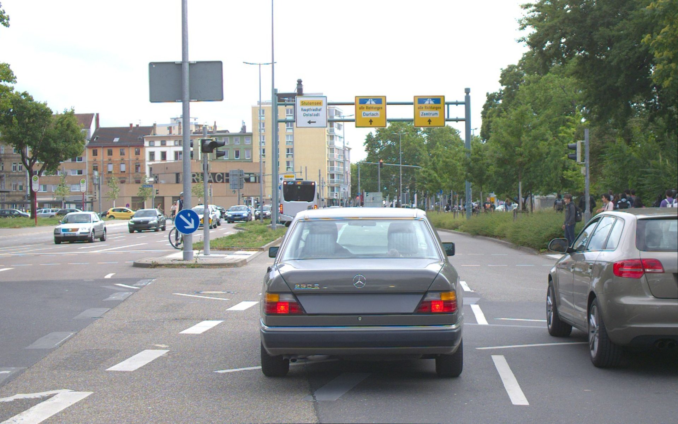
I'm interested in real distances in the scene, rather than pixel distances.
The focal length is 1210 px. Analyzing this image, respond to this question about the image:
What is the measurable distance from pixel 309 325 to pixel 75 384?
7.42ft

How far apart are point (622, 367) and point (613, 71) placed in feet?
158

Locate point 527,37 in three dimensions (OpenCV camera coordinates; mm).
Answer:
(9084, -8043, 57553)

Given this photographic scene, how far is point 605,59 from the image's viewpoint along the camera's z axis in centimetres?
5984

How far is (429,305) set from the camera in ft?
29.3

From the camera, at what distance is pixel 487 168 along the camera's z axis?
195ft

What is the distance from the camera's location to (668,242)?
33.3 feet

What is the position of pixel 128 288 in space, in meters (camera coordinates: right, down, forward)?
(-3.46, 1.33, 20.05)

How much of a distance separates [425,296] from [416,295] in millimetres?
65

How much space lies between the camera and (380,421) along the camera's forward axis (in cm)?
836

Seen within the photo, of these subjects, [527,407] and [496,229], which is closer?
[527,407]

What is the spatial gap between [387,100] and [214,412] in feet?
192

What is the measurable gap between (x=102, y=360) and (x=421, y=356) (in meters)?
3.83

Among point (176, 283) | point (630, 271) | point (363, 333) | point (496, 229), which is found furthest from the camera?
point (496, 229)

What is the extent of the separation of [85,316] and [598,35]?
4176cm

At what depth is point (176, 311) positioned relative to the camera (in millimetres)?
16037

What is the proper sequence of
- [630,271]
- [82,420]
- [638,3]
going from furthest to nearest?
[638,3]
[630,271]
[82,420]

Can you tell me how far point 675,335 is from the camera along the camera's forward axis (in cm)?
975

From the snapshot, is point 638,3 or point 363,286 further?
point 638,3

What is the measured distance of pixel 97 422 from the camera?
8.20m

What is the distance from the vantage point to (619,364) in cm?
1027

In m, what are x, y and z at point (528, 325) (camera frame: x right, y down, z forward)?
(2.32, 1.42, 14.71)

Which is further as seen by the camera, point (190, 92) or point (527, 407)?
point (190, 92)
